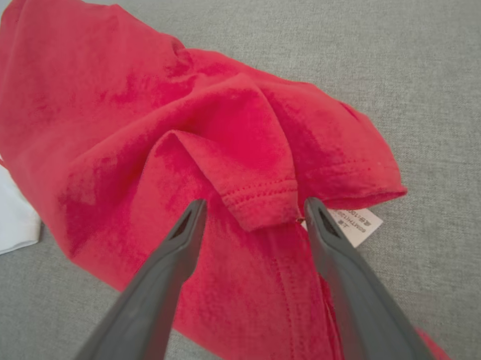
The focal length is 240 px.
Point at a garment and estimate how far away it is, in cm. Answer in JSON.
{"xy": [148, 126], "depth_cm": 12.8}
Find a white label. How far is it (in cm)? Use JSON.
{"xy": [357, 221], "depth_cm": 13.0}
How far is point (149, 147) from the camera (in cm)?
13.1
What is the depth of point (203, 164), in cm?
11.3
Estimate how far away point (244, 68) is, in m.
0.170
